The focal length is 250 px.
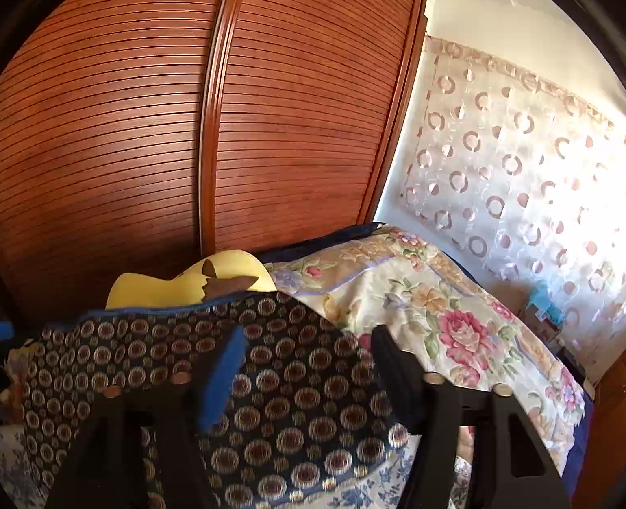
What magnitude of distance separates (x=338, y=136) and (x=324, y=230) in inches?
16.74

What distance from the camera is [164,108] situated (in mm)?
497

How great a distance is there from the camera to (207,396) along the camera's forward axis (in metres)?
0.06

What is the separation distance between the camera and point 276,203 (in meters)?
0.88

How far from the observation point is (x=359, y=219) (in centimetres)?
123.8

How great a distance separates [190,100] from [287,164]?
389mm

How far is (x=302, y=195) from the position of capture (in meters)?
0.93

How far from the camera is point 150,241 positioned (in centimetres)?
68.7

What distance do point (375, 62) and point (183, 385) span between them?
1.04 metres

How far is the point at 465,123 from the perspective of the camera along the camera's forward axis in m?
1.31

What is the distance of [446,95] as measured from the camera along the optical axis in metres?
1.34

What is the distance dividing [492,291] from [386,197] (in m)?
1.15

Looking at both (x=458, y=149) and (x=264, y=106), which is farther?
(x=458, y=149)

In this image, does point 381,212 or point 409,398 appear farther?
point 381,212

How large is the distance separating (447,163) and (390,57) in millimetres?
1019

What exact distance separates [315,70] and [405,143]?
4.454 feet

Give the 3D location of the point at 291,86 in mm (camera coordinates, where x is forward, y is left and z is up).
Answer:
(642, 63, 509)

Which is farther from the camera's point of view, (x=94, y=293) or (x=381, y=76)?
(x=381, y=76)

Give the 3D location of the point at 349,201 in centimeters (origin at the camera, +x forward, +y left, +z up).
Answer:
(111.4, -16.5, 23.8)

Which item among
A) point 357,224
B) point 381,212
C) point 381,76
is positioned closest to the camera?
point 381,76

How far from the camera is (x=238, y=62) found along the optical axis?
1.673 ft

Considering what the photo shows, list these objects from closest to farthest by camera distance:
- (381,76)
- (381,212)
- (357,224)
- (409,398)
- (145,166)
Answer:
1. (409,398)
2. (145,166)
3. (381,76)
4. (357,224)
5. (381,212)

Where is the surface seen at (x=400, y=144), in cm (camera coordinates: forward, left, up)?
(180.0, -69.3, 88.0)
